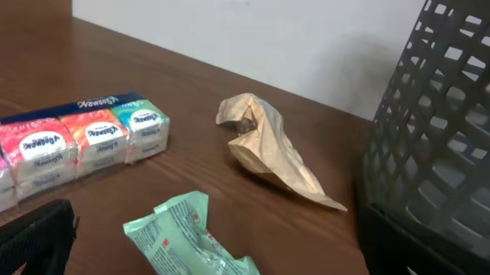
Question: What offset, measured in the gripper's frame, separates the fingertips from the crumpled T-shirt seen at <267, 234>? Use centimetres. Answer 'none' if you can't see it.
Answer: none

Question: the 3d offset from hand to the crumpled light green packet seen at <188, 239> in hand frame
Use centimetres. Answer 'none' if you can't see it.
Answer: Left: 2.1 cm, down: 11.6 cm and forward: 9.0 cm.

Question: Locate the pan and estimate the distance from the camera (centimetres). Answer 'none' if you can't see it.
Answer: none

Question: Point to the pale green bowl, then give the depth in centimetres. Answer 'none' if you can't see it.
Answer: none

